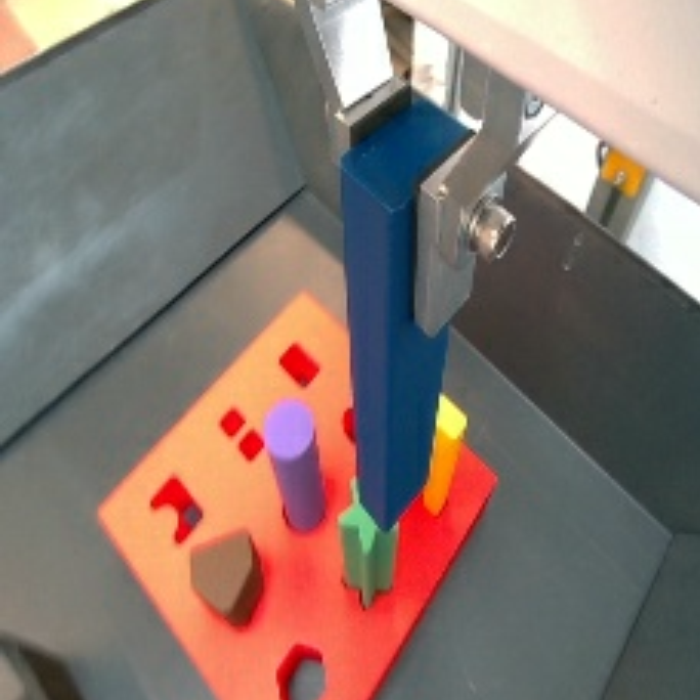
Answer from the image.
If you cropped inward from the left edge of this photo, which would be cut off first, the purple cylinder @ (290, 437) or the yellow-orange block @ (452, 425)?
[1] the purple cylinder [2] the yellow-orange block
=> [1]
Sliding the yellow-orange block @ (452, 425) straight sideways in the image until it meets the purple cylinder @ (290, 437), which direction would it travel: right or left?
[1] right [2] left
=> [2]
